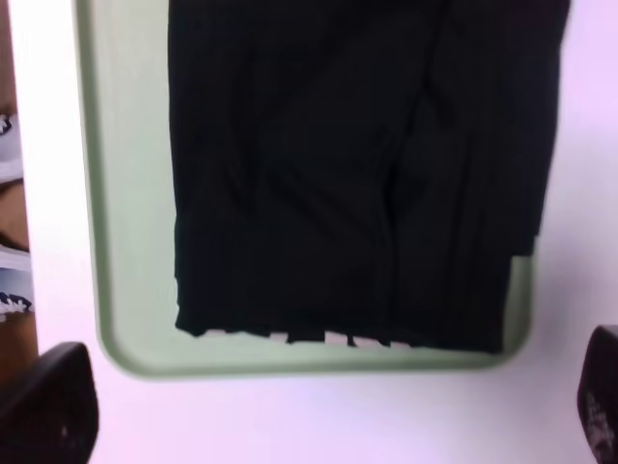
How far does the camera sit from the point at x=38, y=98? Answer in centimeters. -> Approximately 35.1 centimeters.
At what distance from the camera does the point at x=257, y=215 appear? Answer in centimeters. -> Looks like 35.3 centimeters.
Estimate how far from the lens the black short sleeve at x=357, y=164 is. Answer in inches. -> About 13.9 inches.
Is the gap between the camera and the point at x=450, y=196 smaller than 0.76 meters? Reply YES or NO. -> YES
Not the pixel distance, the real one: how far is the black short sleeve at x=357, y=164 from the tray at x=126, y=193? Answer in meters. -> Approximately 0.142 meters.
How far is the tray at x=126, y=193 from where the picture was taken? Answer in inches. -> About 14.2 inches.
